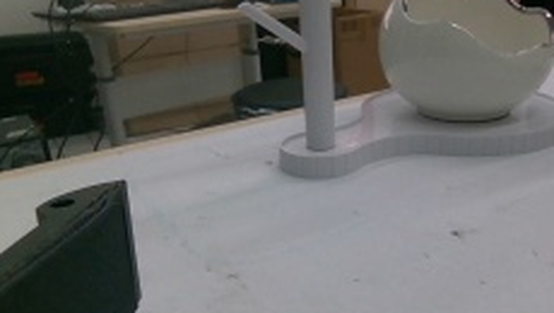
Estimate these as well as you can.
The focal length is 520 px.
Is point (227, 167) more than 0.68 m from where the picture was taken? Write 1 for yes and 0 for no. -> 0
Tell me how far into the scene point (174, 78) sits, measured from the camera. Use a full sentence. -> Point (174, 78) lies at roughly 193.4 cm from the camera.
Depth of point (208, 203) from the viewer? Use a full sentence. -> The distance between the lens and point (208, 203) is 31.3 cm.
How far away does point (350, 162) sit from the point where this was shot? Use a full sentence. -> Relative to the camera, point (350, 162) sits at a depth of 34.8 cm.
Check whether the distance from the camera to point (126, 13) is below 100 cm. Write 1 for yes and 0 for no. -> 0
